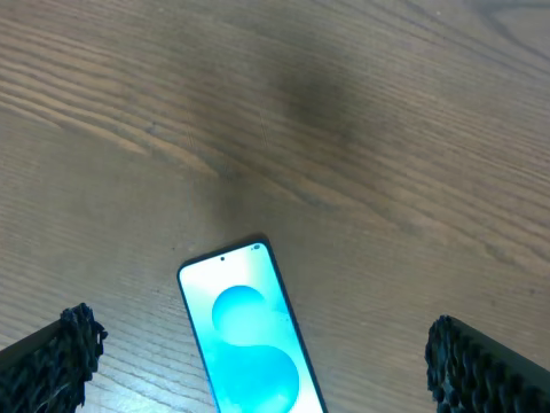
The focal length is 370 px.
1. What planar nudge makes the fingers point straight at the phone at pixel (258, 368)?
left by 3 millimeters; down by 159 millimeters
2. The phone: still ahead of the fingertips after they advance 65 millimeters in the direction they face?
yes
